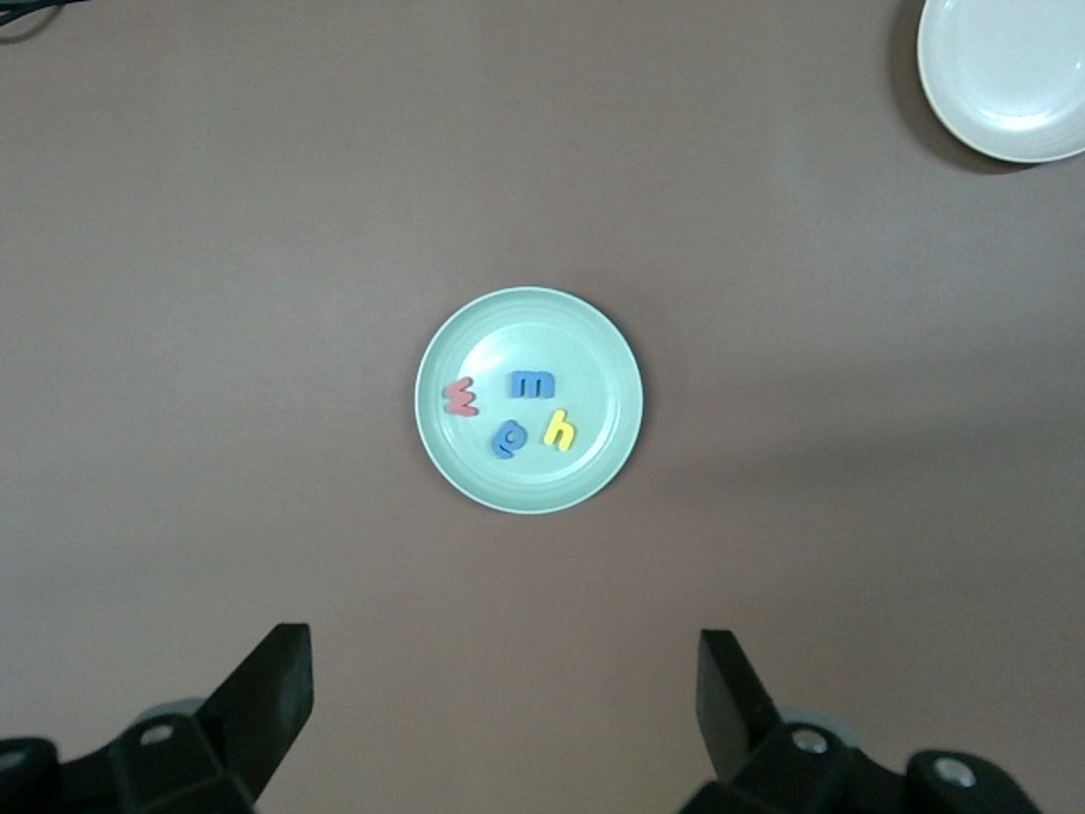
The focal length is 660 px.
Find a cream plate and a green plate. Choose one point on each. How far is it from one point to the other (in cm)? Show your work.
Cream plate: pixel (1009, 68), depth ≈ 55.0 cm
Green plate: pixel (511, 331), depth ≈ 59.0 cm
Difference across the image ≈ 47.5 cm
Depth difference = 59.0 − 55.0 = 4.0 cm
Distance = √(difference across the image² + depth difference²) = √(47.5² + 4.0²) = 47.7 cm
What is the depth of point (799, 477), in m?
0.601
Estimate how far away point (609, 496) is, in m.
0.609
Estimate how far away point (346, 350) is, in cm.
60.3
